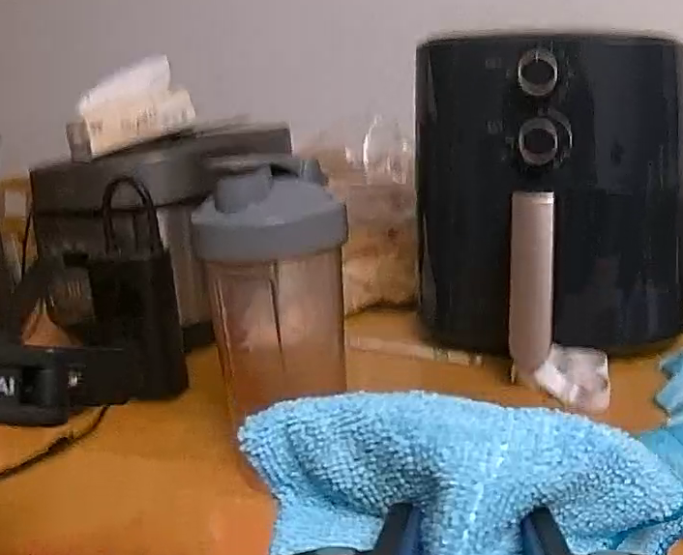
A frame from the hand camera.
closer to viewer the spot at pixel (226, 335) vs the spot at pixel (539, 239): spot at pixel (226, 335)
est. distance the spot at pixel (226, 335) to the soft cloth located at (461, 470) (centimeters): 33
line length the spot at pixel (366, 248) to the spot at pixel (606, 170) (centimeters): 41
